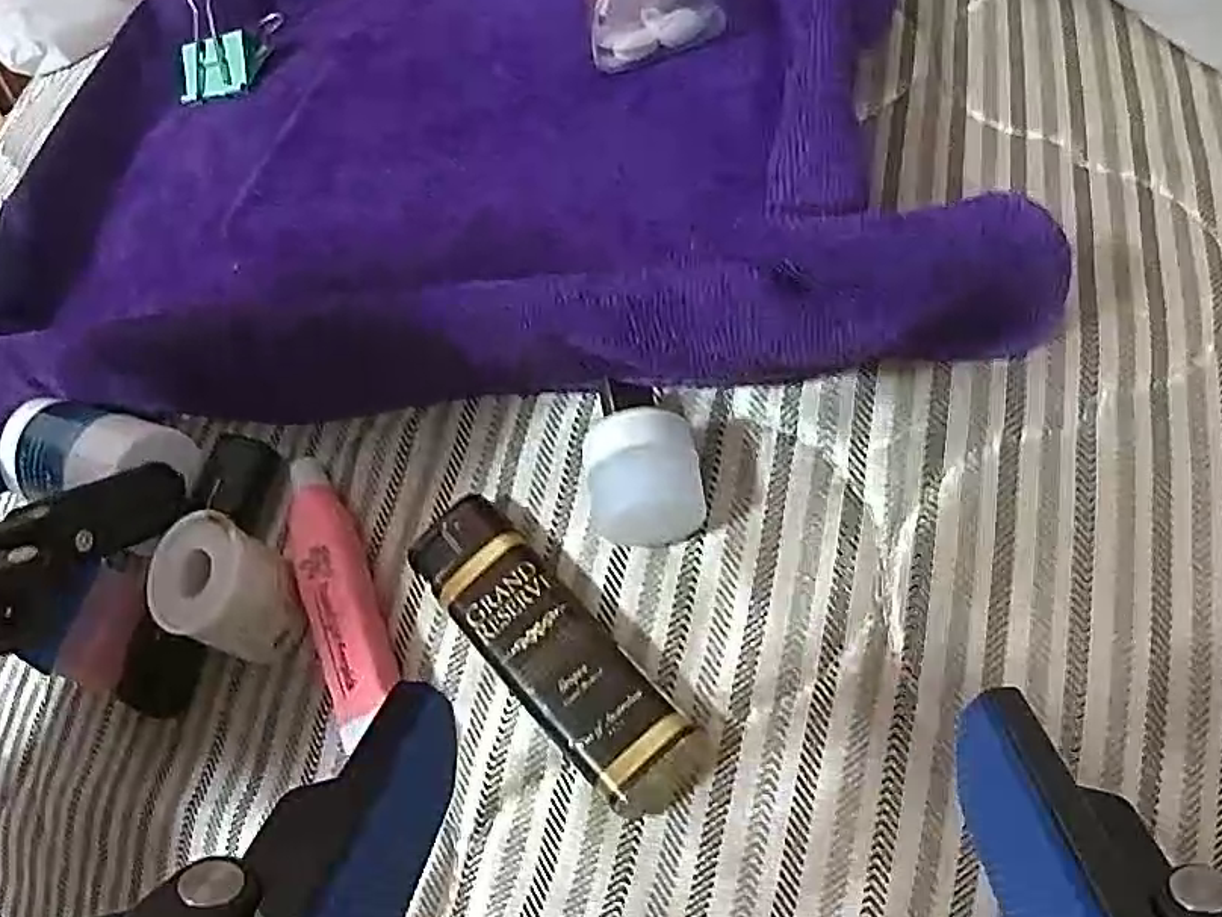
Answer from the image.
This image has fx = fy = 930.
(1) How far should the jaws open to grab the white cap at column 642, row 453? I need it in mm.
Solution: 23mm.
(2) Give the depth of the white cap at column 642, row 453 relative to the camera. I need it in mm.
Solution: 184mm.
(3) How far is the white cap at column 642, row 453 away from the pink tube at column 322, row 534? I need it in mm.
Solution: 84mm.
